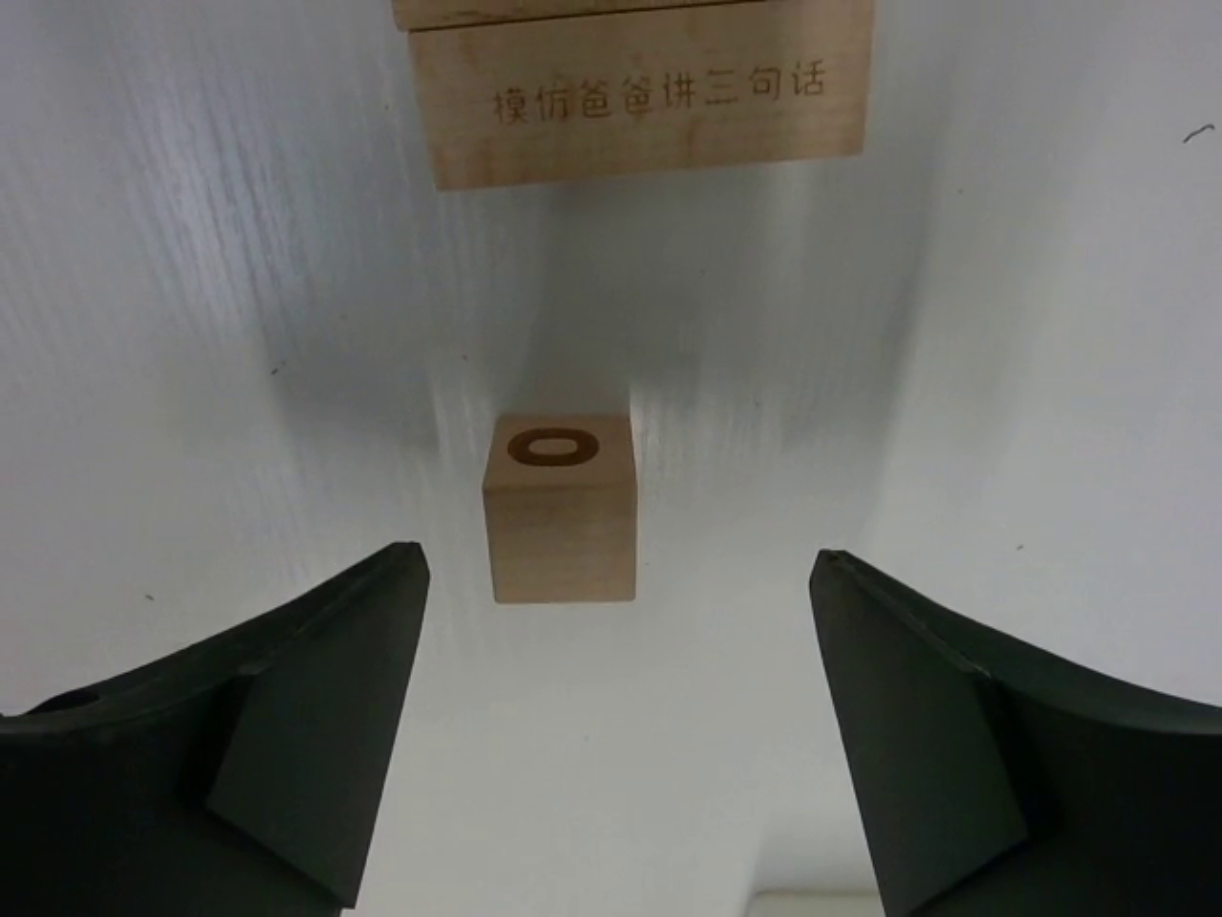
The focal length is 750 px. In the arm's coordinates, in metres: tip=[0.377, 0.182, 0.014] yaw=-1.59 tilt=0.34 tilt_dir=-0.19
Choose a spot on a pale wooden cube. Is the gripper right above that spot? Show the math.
Pale wooden cube: at (562, 472)
Where the gripper would land: (609, 561)
Error right in the image ≈ -0.008 m
Error up in the image ≈ 0.019 m
Image right, in the arm's axes = (cos(yaw), sin(yaw)) = (cos(-1.59), sin(-1.59)) = (-0.019, -1.000)
Image up, in the arm's axes = (-sin(yaw), cos(yaw)) = (1.000, -0.019)
Move = error right · image right + error up · image up = -0.008 · (-0.019, -1.000) + 0.019 · (1.000, -0.019) = (0.019, 0.008) m
Target = tip + move = (0.377, 0.182) + (0.019, 0.008) = (0.396, 0.190) m
Distance to move = √(0.019² + 0.008²) = 0.021 m
Lined up (within 0.02 m)? 0.021 ≥ 0.02, so no
